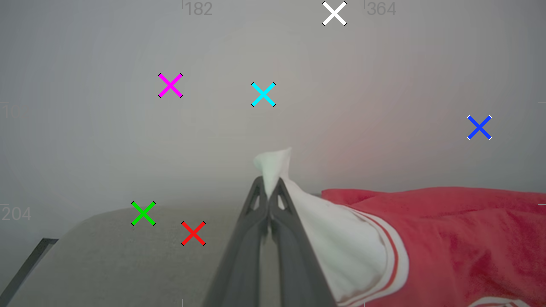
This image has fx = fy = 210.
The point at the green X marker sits 11.4 inches from the camera.
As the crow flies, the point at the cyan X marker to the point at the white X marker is 4.7 inches.
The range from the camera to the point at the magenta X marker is 10.6 inches.
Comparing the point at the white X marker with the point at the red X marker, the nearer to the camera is the point at the white X marker.
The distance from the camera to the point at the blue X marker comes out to 11.6 inches.
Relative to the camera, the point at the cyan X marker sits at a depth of 10.7 inches.
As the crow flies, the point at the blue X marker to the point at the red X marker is 16.9 inches.
